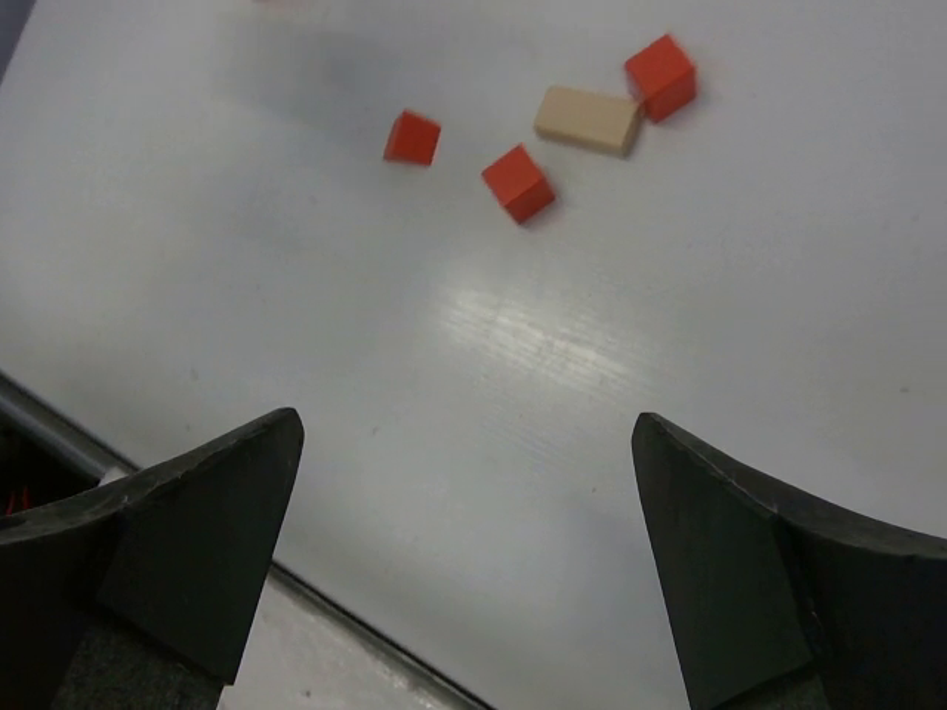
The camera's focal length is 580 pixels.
Measured across, the red-orange cube located at (x=662, y=73) comes to 3.0 cm.
In this image, the depth of the red-orange cube located at (x=662, y=73) is roughly 31.6 cm.
